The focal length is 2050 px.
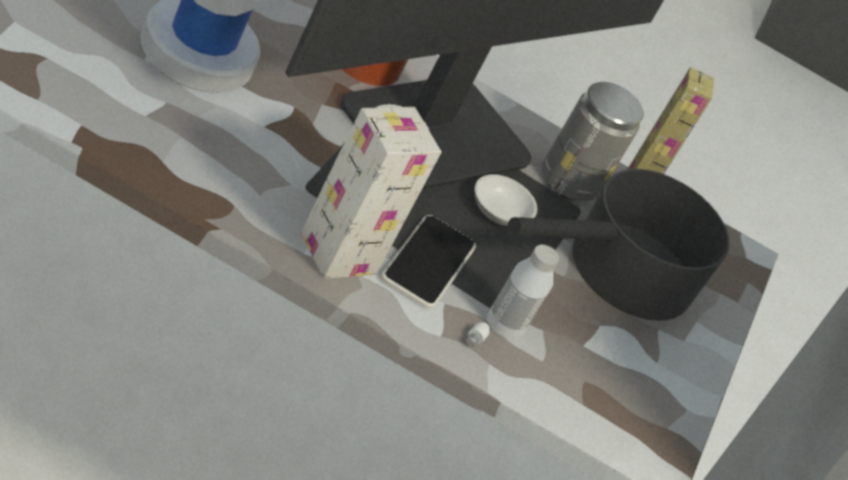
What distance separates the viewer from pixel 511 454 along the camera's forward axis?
3.127 metres

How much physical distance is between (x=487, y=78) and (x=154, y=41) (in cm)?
142.9

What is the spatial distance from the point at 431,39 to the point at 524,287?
0.323 m

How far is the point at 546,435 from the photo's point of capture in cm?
228.5

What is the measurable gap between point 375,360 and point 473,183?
677 mm

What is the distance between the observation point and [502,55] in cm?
388.2

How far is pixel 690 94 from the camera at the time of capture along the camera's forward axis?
252.3cm

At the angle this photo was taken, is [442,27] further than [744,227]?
No

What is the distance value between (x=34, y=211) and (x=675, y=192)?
1.051 m

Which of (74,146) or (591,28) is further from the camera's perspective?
(591,28)

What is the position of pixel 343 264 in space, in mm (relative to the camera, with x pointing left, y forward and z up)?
(91, 2311, -28)

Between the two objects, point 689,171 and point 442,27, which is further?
point 689,171

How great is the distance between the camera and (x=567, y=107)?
3843 mm

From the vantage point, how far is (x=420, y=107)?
2559mm

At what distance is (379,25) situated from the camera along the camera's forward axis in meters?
2.328

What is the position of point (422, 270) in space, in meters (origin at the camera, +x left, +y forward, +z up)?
(0.002, 2.378, -0.035)

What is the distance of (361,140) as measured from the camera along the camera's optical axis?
2.235 metres
